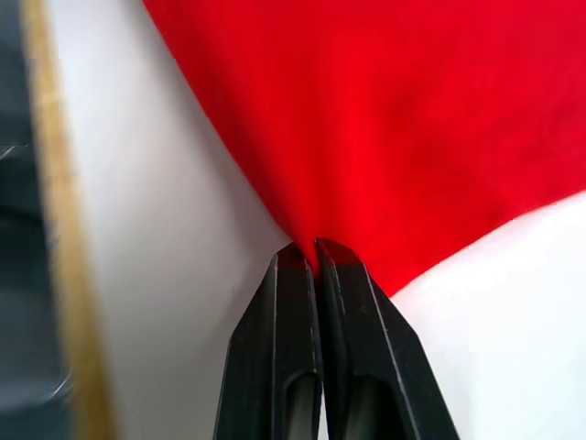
### what is distance between the spot at pixel (195, 246) and the spot at pixel (236, 234)
(Unit: millimeters)
approximately 12 mm

### When you look at this photo, can you tell me which of the two, the spot at pixel (195, 246) or the spot at pixel (330, 325), is positioned farther away from the camera that took it?
the spot at pixel (195, 246)

### Which is farther from the spot the photo was taken from, the spot at pixel (236, 234) or the spot at pixel (281, 269)?
the spot at pixel (236, 234)

### Give me the depth of the spot at pixel (127, 165). (Unit: millimeters)
approximately 111 mm

### Does the spot at pixel (450, 269) lie beyond 68 mm of the camera?
yes

